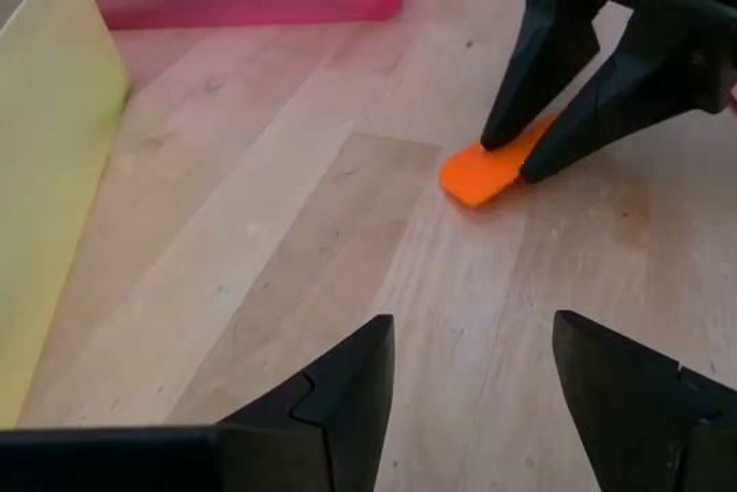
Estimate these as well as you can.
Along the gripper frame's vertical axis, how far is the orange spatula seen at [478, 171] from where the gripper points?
Move 0.022 m up.

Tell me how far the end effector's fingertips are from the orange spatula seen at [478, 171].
0.101 m away.

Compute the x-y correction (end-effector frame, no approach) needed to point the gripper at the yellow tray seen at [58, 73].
0.177 m left and 0.063 m up.

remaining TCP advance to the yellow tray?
I'd say 0.114 m.

